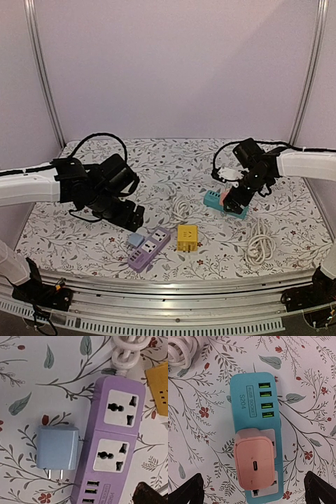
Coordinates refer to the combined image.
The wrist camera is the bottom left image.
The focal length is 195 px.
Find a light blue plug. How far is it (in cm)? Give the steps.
Pixel: (57, 448)
Opposite edges: (36, 450), (78, 452)
Apparent span = √((78 − 36)² + (452 − 450)²) = 42 px
Actual span ≈ 4.2 cm
Distance = focal length × actual span ÷ apparent span = 195 × 4.2 ÷ 42 = 19.5 cm
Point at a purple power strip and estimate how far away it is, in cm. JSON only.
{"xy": [111, 444], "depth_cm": 18.6}
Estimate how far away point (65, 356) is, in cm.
21.4
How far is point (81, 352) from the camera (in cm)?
21.5
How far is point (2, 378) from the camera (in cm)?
21.0
